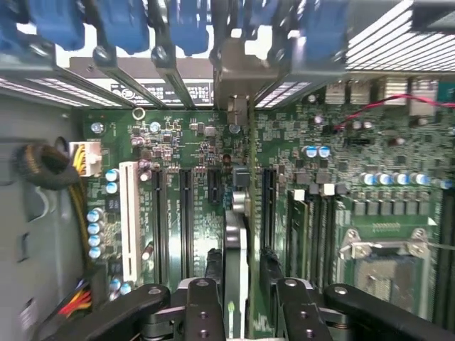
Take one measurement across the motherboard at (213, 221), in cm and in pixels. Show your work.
True size ≈ 26.7 cm
Opposite edges: (91, 227), (440, 212)
Size in the image = √((440 − 91)² + (227 − 212)²) = 349 px
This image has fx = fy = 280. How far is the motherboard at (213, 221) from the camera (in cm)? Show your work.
Depth = focal length × true size / size in the image = 280 × 26.7 / 349 = 21.4 cm
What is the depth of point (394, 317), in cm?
8.2
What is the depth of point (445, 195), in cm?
21.7
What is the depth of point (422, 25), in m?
0.079
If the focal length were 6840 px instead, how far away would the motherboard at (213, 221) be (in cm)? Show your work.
Depth = focal length × true size / size in the image = 6840 × 26.7 / 349 = 523.3 cm
